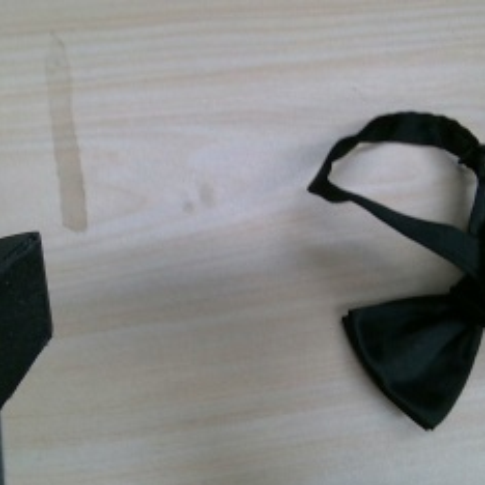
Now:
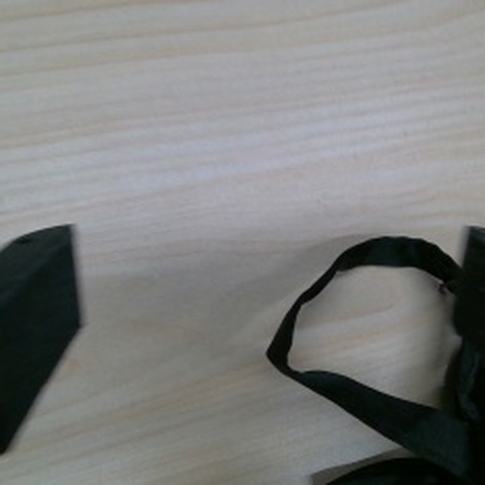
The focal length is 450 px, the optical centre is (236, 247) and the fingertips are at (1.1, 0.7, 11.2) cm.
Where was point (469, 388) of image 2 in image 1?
[481, 220]
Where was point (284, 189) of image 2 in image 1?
[325, 76]
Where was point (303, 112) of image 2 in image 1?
[344, 17]
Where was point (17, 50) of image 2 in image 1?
out of view
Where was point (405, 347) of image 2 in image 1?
[426, 210]
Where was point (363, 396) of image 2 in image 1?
[398, 219]
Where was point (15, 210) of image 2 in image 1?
[99, 77]
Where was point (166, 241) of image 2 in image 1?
[223, 110]
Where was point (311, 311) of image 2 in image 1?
[343, 171]
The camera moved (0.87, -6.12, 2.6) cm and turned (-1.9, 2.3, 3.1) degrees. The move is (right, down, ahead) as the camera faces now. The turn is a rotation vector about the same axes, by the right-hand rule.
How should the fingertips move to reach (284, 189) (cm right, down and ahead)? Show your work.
In image 1: (325, 76)
Lens distortion: small
Corrected for the turn = (325, 76) rotated by (1.9, -2.3, -3.1) degrees = (298, 56)
Parallax in y = 56 − 189 = -133 px
Pixels from centre = 56 − 247 = -191 px
Depth = (focal length × move down − pixels from centre × move ahead) / parallax = (450 × (-6.12) − (-191) × 2.6) / (-133) = (-2754 − (-496.6)) / (-133) = -2257.4 / (-133) = 17.0 cm
Right of the camera = (x − centre x) × depth / focal length = (284 − 236) × 17.0 / 450 = 1.8 cm
Down from the camera = (y − centre y) × depth / focal length = (189 − 247) × 17.0 / 450 = -2.2 cm
From the fingertips = (right, down, depth) − fingertips = (1.8, -2.2, 17.0) − (1.1, 0.7, 11.2) = (0.7, -2.9, 5.8) cm
Between the fingers? no
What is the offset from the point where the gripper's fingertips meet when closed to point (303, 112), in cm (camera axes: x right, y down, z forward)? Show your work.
In image 1: (344, 17)
Lens distortion: small
Corrected for the turn = (344, 17) rotated by (1.9, -2.3, -3.1) degrees = (314, -5)
Parallax in y = -5 − 112 = -117 px
Pixels from centre = -5 − 247 = -252 px
Depth = (focal length × move down − pixels from centre × move ahead) / parallax = (450 × (-6.12) − (-252) × 2.6) / (-117) = (-2754 − (-655.2)) / (-117) = -2098.8 / (-117) = 17.9 cm
Right of the camera = (x − centre x) × depth / focal length = (303 − 236) × 17.9 / 450 = 2.7 cm
Down from the camera = (y − centre y) × depth / focal length = (112 − 247) × 17.9 / 450 = -5.4 cm
From the fingertips = (right, down, depth) − fingertips = (2.7, -5.4, 17.9) − (1.1, 0.7, 11.2) = (1.6, -6.1, 6.7) cm
Between the fingers? no
